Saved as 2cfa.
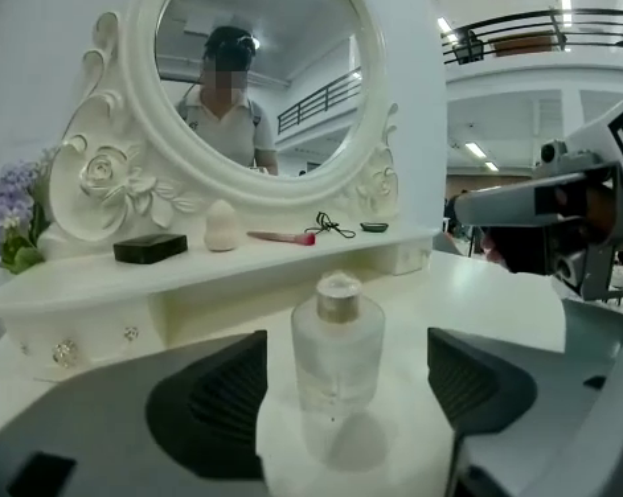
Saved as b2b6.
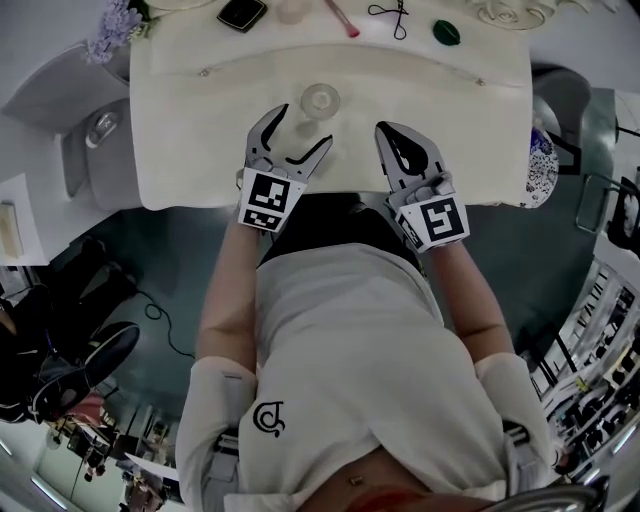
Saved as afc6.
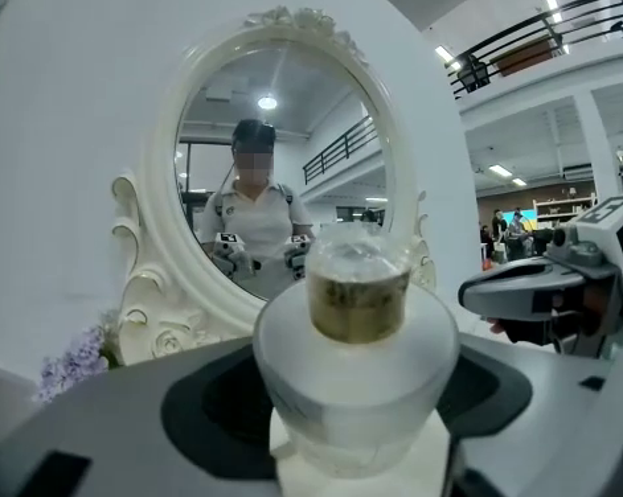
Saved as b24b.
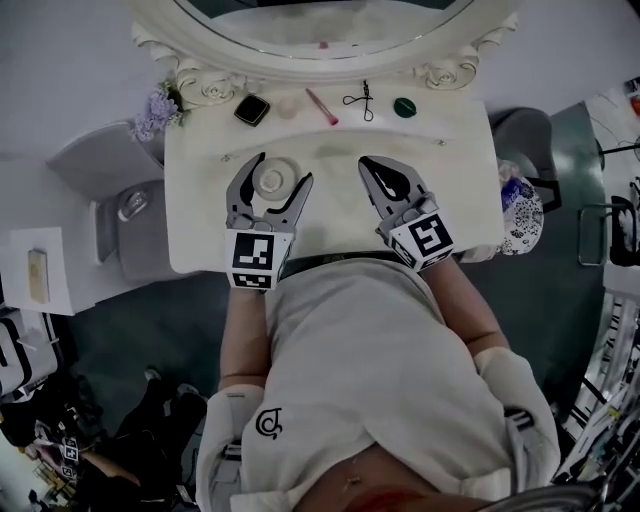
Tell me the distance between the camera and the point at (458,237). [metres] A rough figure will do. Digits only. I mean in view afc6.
0.57
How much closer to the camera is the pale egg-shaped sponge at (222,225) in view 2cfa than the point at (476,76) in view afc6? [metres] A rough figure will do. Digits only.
1.35
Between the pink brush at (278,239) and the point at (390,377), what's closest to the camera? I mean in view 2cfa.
point at (390,377)
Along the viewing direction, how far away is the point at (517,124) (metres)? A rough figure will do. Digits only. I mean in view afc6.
1.48
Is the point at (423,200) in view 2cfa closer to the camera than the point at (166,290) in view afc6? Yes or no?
No
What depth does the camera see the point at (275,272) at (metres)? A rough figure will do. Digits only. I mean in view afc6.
0.34
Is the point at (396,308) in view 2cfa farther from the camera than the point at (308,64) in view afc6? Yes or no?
No
